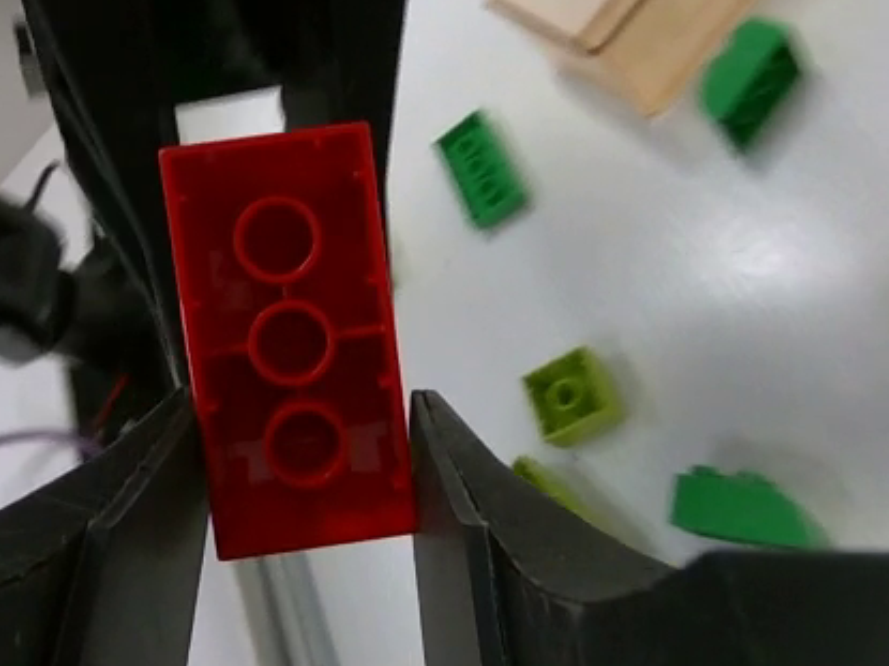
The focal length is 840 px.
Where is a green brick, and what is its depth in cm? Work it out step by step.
Position in the image: (485, 176)
Endpoints: (455, 183), (509, 156)
Size in the image = √((509 - 455)² + (183 - 156)²) = 60 px
Physical size ≈ 3.2 cm
Depth = focal length × physical size / size in the image = 840 × 3.2 / 60 = 44.8 cm
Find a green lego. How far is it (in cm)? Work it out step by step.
Position in the image: (757, 69)
Endpoints: (717, 123), (784, 29)
Size in the image = √((784 - 717)² + (123 - 29)²) = 115 px
Physical size ≈ 4.5 cm
Depth = focal length × physical size / size in the image = 840 × 4.5 / 115 = 32.9 cm
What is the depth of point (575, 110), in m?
0.427
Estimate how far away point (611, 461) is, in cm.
35.4
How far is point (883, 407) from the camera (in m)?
0.297
